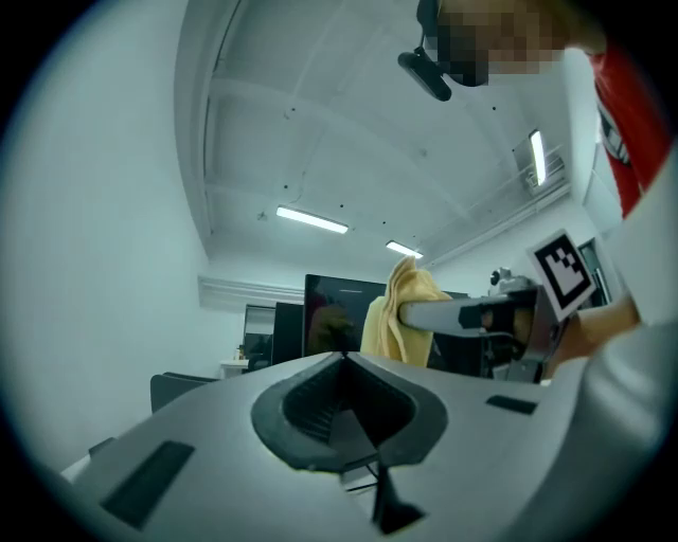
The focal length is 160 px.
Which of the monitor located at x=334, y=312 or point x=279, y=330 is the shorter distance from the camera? The monitor located at x=334, y=312 is the nearer one.
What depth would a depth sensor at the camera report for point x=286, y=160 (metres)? Point x=286, y=160 sits about 2.12 m away.
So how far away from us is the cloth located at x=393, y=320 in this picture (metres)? Maybe 0.15 m.
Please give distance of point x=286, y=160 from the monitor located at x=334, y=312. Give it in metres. It comes to 2.69 m.
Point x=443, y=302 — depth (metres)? Roughly 0.13 m.
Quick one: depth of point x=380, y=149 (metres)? Its depth is about 2.05 m.
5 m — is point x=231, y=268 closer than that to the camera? Yes
